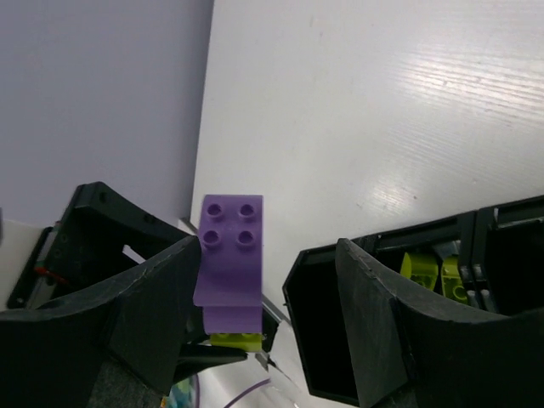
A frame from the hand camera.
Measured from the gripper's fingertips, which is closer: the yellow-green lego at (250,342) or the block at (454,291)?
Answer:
The yellow-green lego.
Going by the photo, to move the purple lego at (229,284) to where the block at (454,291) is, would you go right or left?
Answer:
Right.
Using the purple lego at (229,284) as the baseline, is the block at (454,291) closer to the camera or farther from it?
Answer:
Farther.
